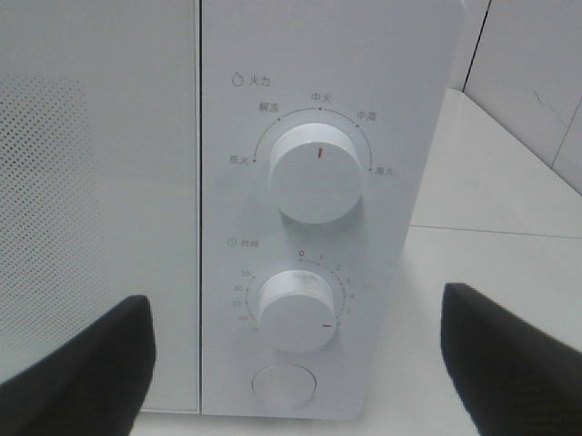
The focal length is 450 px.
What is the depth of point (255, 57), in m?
0.167
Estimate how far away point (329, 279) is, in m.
0.219
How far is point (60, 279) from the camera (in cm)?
21.6
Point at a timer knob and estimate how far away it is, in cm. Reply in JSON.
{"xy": [295, 310], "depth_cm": 20.6}
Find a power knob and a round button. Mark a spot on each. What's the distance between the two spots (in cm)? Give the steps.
Power knob: pixel (319, 173), depth: about 17.3 cm
Round button: pixel (285, 384), depth: about 25.5 cm
Gap across the image: about 11.4 cm
Depth gap = 25.5 - 17.3 = 8.2 cm
Distance = sqrt(gap across the image^2 + depth gap^2) = sqrt(11.4^2 + 8.2^2) = 14.0 cm
